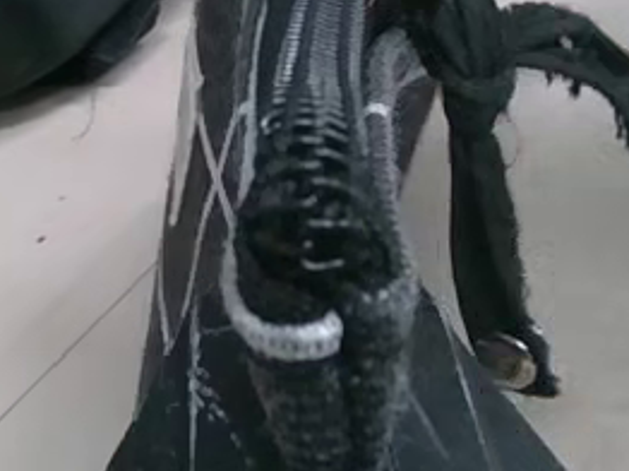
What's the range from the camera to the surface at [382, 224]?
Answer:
Close to 6.5 centimetres.
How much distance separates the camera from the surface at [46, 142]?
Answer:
About 37.6 centimetres from the camera.
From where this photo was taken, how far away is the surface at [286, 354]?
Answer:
The surface at [286, 354] sits about 6.0 centimetres away.
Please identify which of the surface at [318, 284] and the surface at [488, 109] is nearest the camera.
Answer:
It's the surface at [318, 284].
